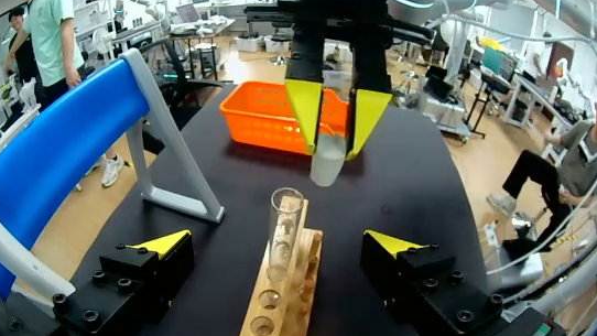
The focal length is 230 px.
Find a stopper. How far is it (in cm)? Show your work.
Position in the image: (325, 161)
Edge pixels: (323, 187), (332, 136)
Size in the image = √((332 − 323)² + (187 − 136)²) = 52 px
True size ≈ 3.0 cm
Distance = focal length × true size / size in the image = 230 × 3.0 / 52 = 13.3 cm
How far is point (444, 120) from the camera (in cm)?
176.1
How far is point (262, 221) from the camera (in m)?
0.362
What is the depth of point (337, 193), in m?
0.406
